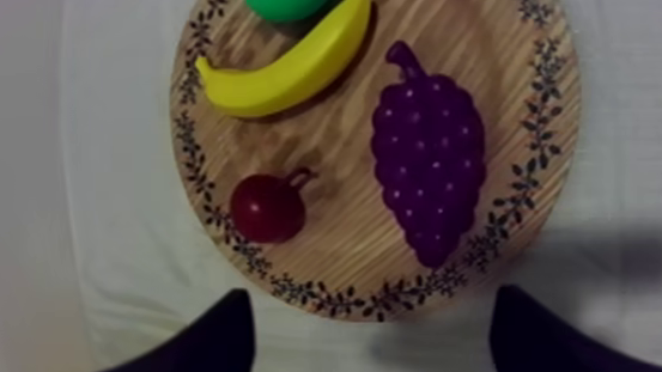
Q1. What width must the gripper clear to close on the small red fruit near (267, 207)? Measure in mm. No need to be exact. Number only.
A1. 55

Q2. Find the distance between the banana and the camera. Measure in mm. No need to be exact. Number only.
A2. 315

